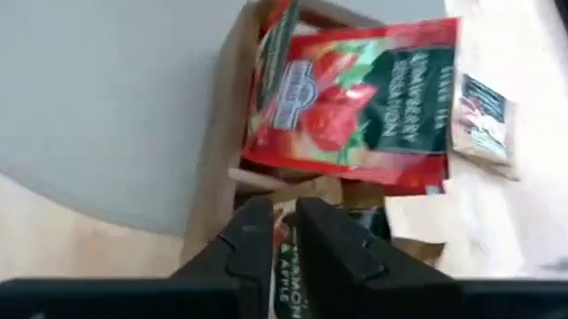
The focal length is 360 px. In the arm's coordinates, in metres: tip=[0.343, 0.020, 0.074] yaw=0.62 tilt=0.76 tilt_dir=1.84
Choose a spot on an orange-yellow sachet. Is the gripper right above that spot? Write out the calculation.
Orange-yellow sachet: pixel (288, 276)
Where the gripper would land: (219, 228)
Error right in the picture ≈ 0.007 m
Error up in the picture ≈ -0.021 m
Picture right, in the arm's axes = (cos(yaw), sin(yaw)) = (cos(0.62), sin(0.62)) = (0.814, 0.581)
Picture up, in the arm's axes = (-sin(yaw), cos(yaw)) = (-0.581, 0.814)
Move = error right × picture right + error up × picture up = 0.007 × (0.814, 0.581) + (-0.021) × (-0.581, 0.814) = (0.018, -0.013) m
New position = tip + move = (0.343, 0.020) + (0.018, -0.013) = (0.361, 0.007) m
Length of the move = √(0.018² + (-0.013)²) = 0.022 m
Lined up (within 0.02 m)? 0.022 ≥ 0.02, so no
